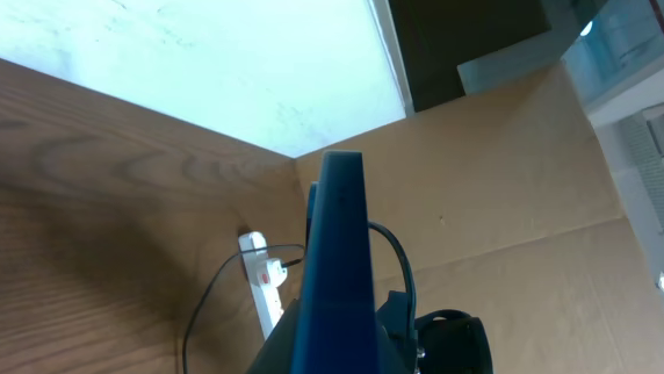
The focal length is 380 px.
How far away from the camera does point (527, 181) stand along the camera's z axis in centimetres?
93.0

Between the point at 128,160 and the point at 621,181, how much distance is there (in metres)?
3.405

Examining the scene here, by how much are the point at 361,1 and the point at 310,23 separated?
68 millimetres

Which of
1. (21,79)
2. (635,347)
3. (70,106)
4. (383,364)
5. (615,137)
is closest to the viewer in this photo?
(383,364)

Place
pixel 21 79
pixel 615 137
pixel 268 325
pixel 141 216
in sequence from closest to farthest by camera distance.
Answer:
pixel 21 79 < pixel 141 216 < pixel 268 325 < pixel 615 137

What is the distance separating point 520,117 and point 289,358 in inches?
40.12

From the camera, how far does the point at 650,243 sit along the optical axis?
9.014ft

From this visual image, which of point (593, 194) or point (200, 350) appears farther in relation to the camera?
point (593, 194)

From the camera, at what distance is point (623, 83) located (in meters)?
2.223

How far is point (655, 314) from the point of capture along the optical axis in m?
0.837

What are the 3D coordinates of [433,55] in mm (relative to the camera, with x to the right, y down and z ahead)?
(267, -347, 988)

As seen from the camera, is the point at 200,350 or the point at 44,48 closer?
the point at 44,48

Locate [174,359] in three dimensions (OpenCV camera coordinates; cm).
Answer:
(-19.6, 21.5, 46.8)

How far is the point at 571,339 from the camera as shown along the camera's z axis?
88.8cm

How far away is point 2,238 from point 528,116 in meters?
1.011

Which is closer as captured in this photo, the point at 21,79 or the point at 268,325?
the point at 21,79

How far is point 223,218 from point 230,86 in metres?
0.240

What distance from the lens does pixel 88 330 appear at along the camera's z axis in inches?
14.84

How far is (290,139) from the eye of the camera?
95.1 cm

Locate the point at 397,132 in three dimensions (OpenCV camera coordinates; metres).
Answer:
(0.181, -0.149, 1.041)

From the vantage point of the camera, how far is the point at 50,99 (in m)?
0.420

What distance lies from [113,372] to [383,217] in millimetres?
762

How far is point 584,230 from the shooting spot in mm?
886
